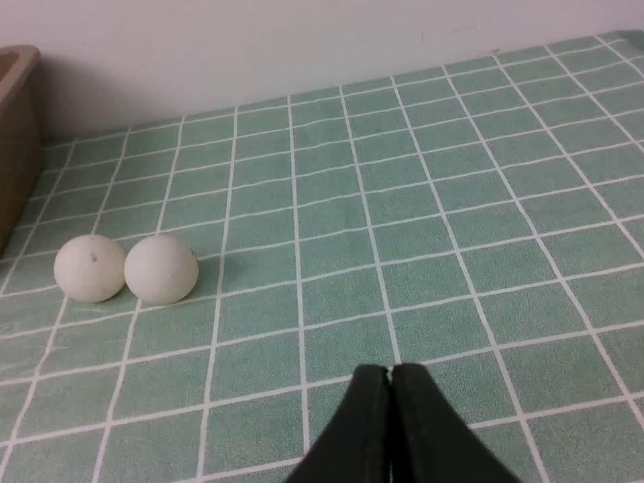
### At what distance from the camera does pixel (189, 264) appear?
roughly 14.2 inches

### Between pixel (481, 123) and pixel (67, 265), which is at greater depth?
pixel (481, 123)

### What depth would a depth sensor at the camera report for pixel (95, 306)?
roughly 14.8 inches

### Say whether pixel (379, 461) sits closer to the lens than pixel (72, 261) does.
yes

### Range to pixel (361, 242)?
roughly 14.9 inches

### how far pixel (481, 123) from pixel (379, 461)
roughly 16.5 inches

